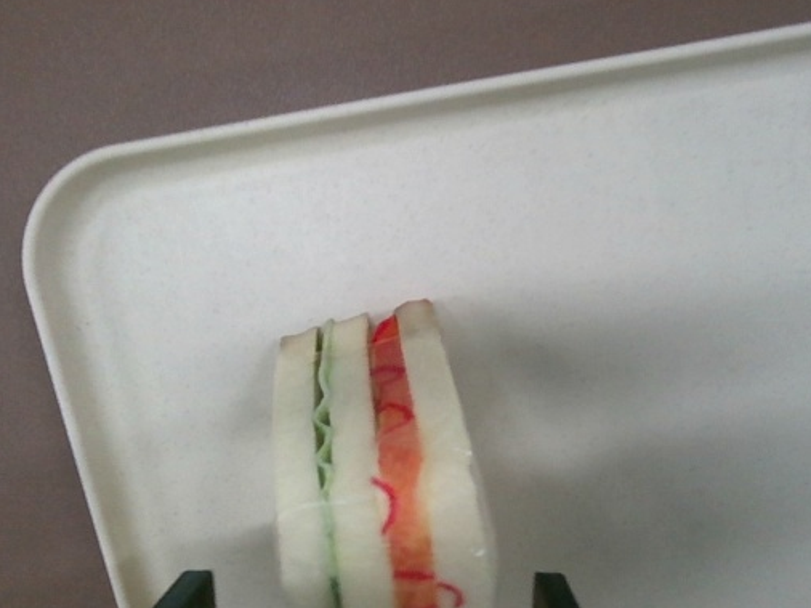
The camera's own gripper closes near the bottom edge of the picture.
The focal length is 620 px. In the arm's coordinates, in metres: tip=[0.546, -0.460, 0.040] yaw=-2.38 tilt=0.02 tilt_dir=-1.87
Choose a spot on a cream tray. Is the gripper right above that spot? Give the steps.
Cream tray: pixel (677, 284)
Going straight down, the gripper lands at: (378, 587)
Gap right in the image ≈ 0.092 m
Gap up in the image ≈ 0.078 m
Image right, in the arm's axes = (cos(yaw), sin(yaw)) = (cos(-2.38), sin(-2.38)) = (-0.724, -0.690)
Image up, in the arm's axes = (-sin(yaw), cos(yaw)) = (0.690, -0.724)
Move = gap right × image right + gap up × image up = 0.092 × (-0.724, -0.690) + 0.078 × (0.690, -0.724) = (-0.013, -0.120) m
Target = tip + move = (0.546, -0.460) + (-0.013, -0.120) = (0.533, -0.580) m
Distance to move = √((-0.013)² + (-0.120)²) = 0.121 m
Lined up (within 0.02 m)? 0.121 ≥ 0.02, so no
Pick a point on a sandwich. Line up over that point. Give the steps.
Sandwich: pixel (380, 509)
Going straight down, the gripper lands at: (378, 587)
Gap right in the image ≈ 0.003 m
Gap up in the image ≈ 0.028 m
Image right, in the arm's axes = (cos(yaw), sin(yaw)) = (cos(-2.38), sin(-2.38)) = (-0.724, -0.690)
Image up, in the arm's axes = (-sin(yaw), cos(yaw)) = (0.690, -0.724)
Move = gap right × image right + gap up × image up = 0.003 × (-0.724, -0.690) + 0.028 × (0.690, -0.724) = (0.017, -0.022) m
Target = tip + move = (0.546, -0.460) + (0.017, -0.022) = (0.563, -0.482) m
Distance to move = √(0.017² + (-0.022)²) = 0.028 m
Already lined up (within 0.02 m)? 0.028 ≥ 0.02, so no
